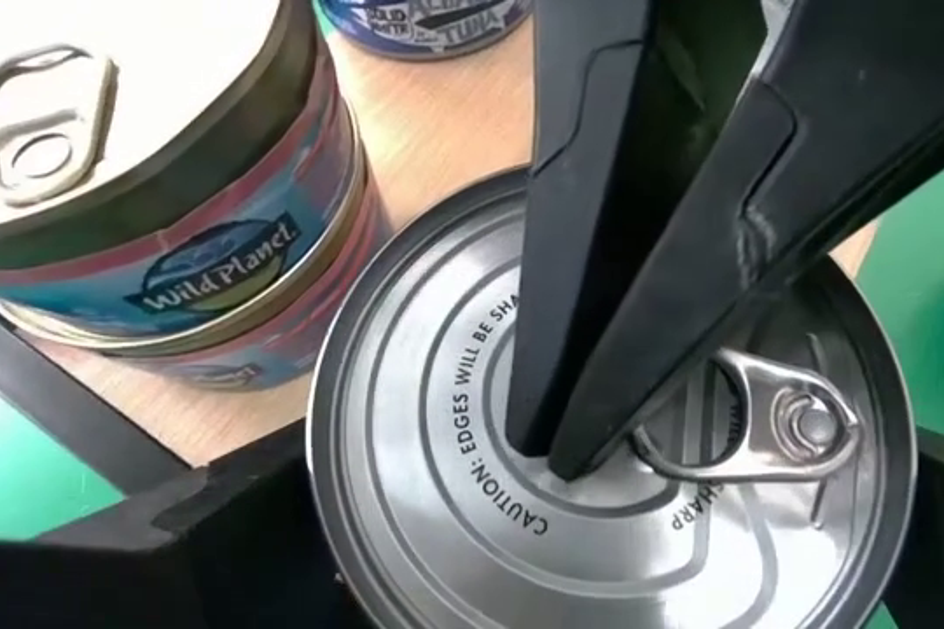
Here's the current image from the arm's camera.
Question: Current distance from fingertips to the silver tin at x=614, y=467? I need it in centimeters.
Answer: approx. 3.5 cm

